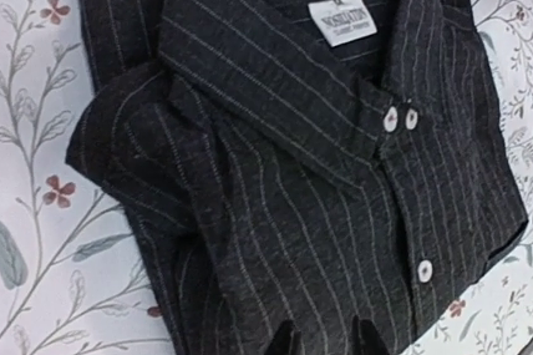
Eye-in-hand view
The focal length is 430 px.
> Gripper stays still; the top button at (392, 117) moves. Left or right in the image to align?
left
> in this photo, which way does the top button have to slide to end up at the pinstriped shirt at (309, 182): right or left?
left
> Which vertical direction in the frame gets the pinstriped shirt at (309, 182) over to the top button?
up
